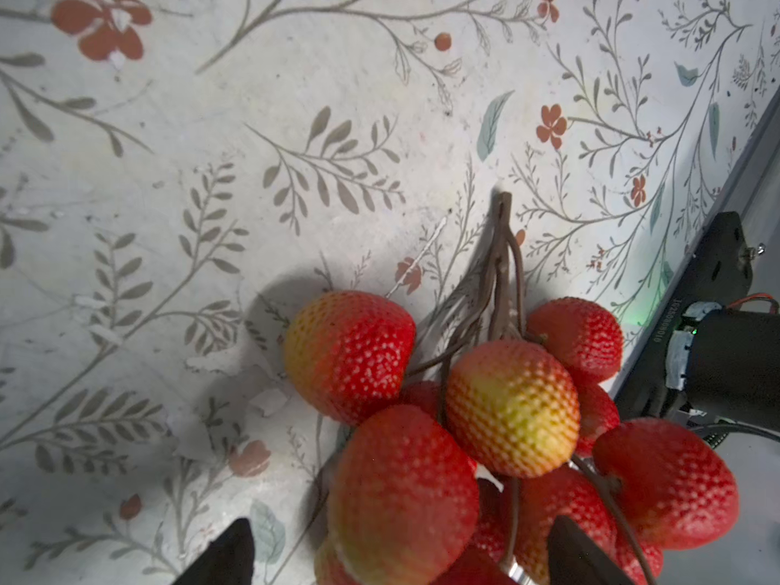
* **gripper opening for the red strawberry at (677, 496):** 3.1 cm
* **distance from camera to the red strawberry at (677, 496):** 10.4 cm
